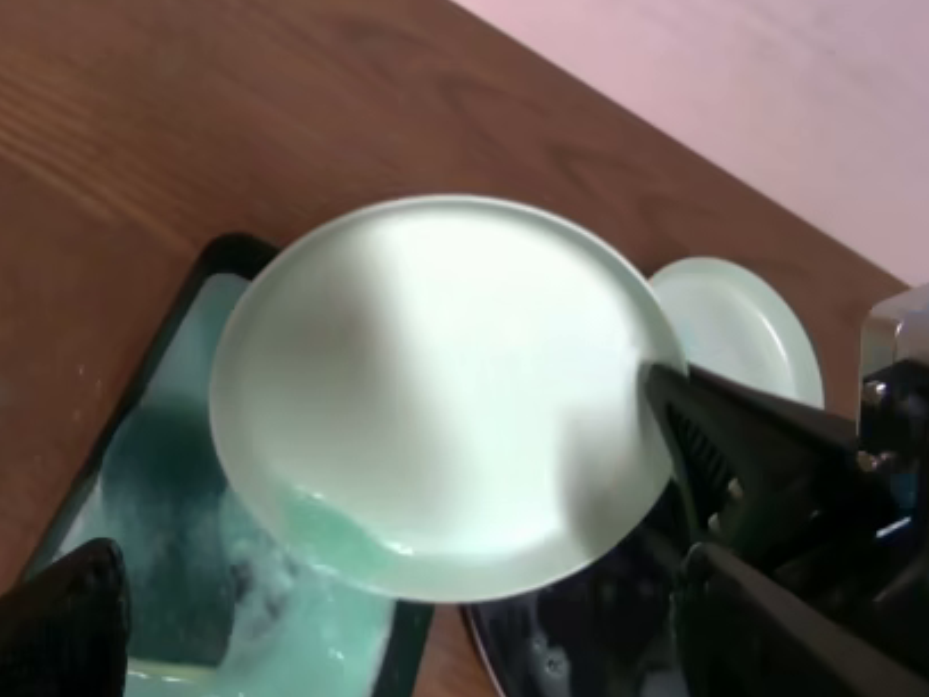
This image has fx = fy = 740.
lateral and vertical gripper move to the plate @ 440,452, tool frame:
right by 1.6 cm, down by 11.0 cm
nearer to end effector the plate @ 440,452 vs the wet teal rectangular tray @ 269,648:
plate
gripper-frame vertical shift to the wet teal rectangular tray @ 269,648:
down by 23.6 cm
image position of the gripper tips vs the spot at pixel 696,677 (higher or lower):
higher
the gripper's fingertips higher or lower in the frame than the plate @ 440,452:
lower
